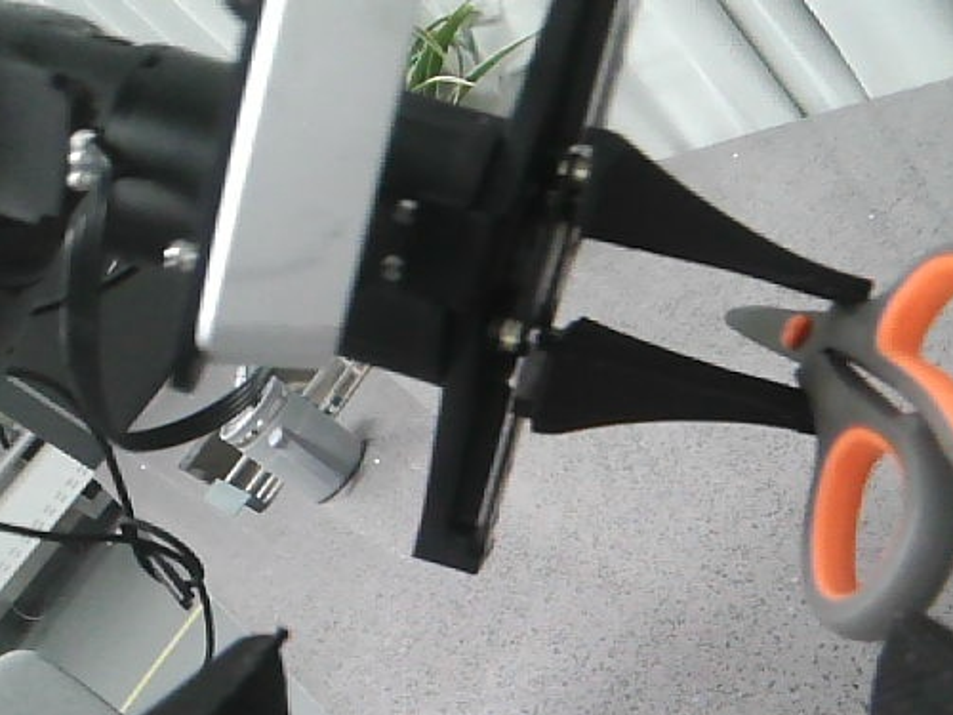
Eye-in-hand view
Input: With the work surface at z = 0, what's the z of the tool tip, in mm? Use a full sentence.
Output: To bring its tips level with the work surface, the hand must descend 271 mm.
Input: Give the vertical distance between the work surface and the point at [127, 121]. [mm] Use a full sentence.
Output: The point at [127, 121] is 355 mm above the work surface.
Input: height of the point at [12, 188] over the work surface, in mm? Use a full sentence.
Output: The point at [12, 188] is 364 mm above the work surface.
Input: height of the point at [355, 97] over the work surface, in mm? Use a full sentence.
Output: Relative to the work surface, the height of the point at [355, 97] is 331 mm.
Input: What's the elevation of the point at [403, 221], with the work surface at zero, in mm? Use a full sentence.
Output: The point at [403, 221] is 301 mm above the work surface.
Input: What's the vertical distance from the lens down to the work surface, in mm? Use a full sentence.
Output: The lens's height over the work surface is 346 mm.
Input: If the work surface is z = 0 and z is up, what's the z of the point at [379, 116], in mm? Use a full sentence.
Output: The point at [379, 116] is 327 mm above the work surface.
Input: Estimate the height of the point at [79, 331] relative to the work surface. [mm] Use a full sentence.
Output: Measured up from the work surface, the point at [79, 331] is at 333 mm.
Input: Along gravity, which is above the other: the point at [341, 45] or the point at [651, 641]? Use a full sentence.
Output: The one that's higher is the point at [341, 45].
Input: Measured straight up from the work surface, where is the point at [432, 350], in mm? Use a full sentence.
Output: The point at [432, 350] is 276 mm above the work surface.
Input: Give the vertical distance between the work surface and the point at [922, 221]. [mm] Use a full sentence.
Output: Measured up from the work surface, the point at [922, 221] is at 0 mm.
